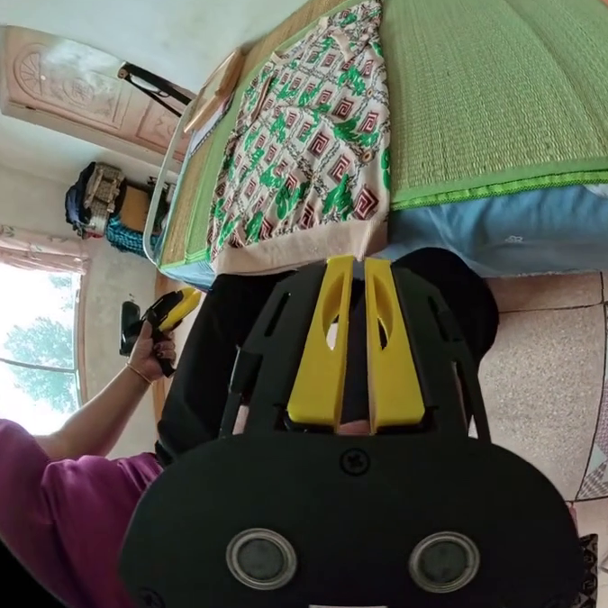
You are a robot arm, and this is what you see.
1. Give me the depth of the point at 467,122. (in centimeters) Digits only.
19.2
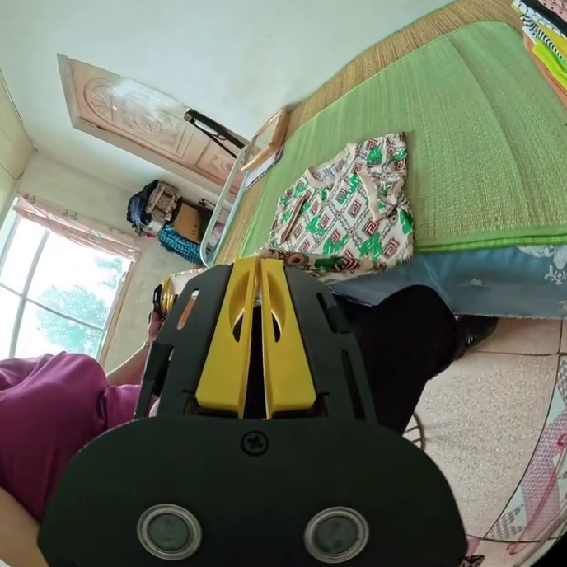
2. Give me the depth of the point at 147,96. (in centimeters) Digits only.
120.3
